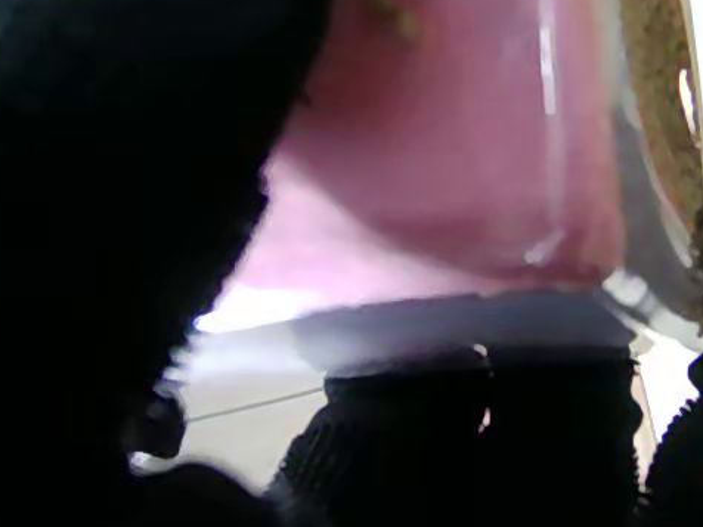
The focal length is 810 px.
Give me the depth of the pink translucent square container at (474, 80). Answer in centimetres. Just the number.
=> 7.3
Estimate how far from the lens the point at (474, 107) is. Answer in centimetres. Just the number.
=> 7.3
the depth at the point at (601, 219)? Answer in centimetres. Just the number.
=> 6.9
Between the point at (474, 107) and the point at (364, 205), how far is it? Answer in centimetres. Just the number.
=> 1.5
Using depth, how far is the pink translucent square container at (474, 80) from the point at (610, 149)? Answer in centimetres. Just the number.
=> 1.4
